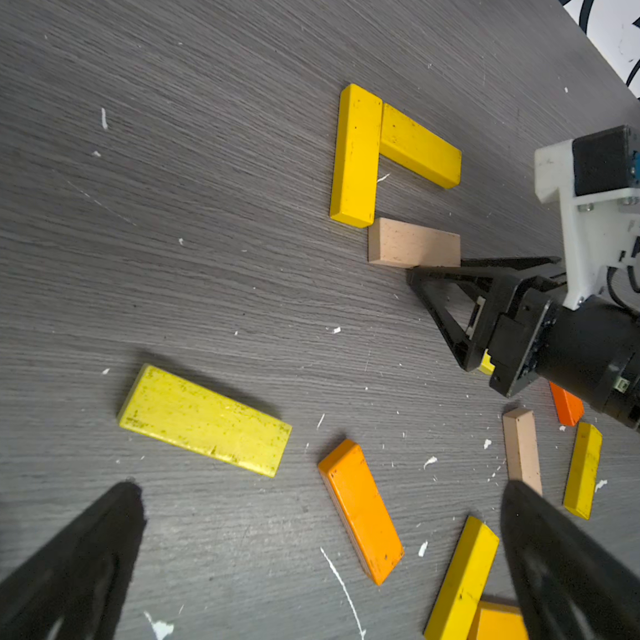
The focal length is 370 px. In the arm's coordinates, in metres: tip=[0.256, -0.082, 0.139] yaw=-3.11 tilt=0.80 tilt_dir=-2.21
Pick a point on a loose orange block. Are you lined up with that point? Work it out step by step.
Loose orange block: at (360, 511)
Going straight down, the gripper lands at: (194, 427)
Offset right in the picture: about 0.107 m
Offset up in the picture: about -0.060 m
Picture right, in the arm's axes = (cos(yaw), sin(yaw)) = (cos(-3.11), sin(-3.11)) = (-1.000, -0.032)
Picture up, in the arm's axes = (-sin(yaw), cos(yaw)) = (0.032, -1.000)
Move = offset right * picture right + offset up * picture up = 0.107 * (-1.000, -0.032) + (-0.060) * (0.032, -1.000) = (-0.109, 0.057) m
New position = tip + move = (0.256, -0.082) + (-0.109, 0.057) = (0.147, -0.025) m
Length of the move = sqrt((-0.109)^2 + 0.057^2) = 0.123 m
Lined up (within 0.02 m)? 0.123 >= 0.02, so no
